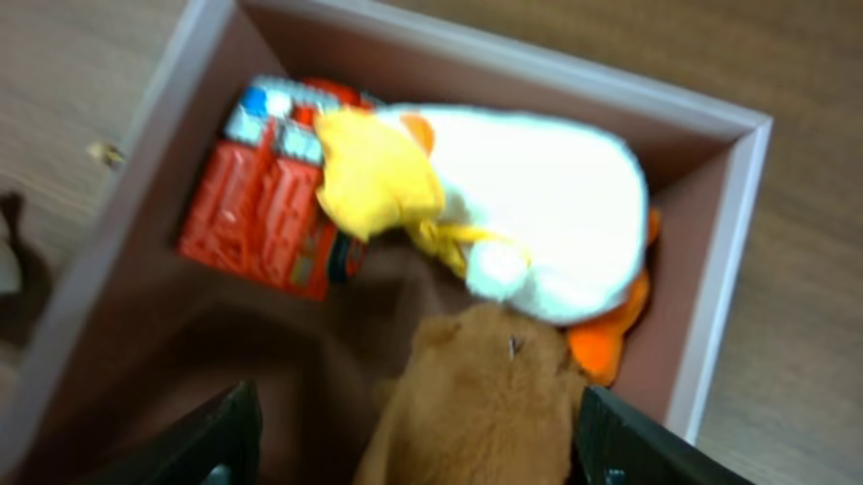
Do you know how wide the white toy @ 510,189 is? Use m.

Somewhere near 0.061 m.

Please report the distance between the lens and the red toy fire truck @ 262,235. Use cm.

Looks like 15.2 cm.

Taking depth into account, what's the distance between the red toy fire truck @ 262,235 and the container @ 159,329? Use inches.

Best guess: 2.8 in.

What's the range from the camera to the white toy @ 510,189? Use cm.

15.0 cm from the camera.

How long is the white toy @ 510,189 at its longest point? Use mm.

116 mm.

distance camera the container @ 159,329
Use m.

Roughly 0.180 m from the viewpoint.

